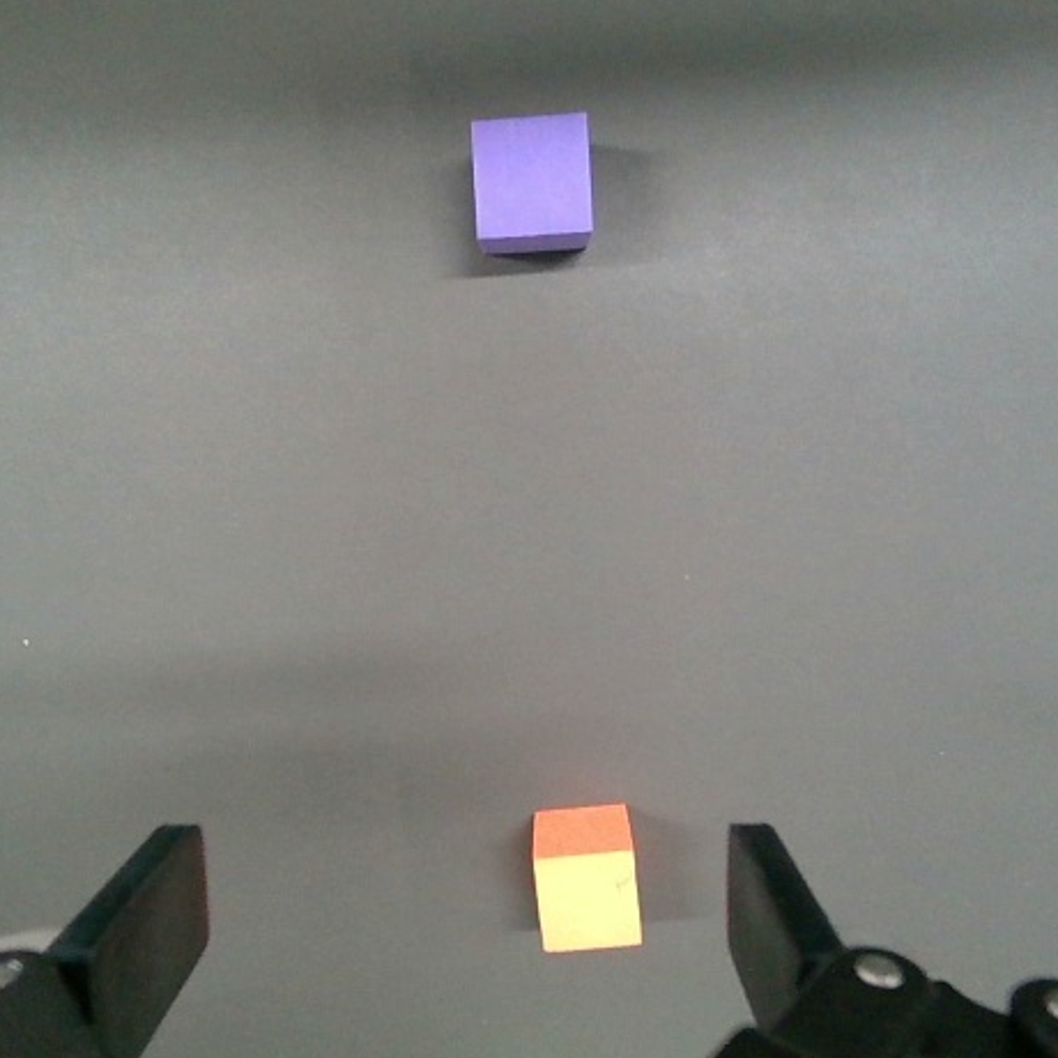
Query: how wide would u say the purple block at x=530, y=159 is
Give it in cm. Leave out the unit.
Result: 6
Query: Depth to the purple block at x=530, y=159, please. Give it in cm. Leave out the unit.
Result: 47
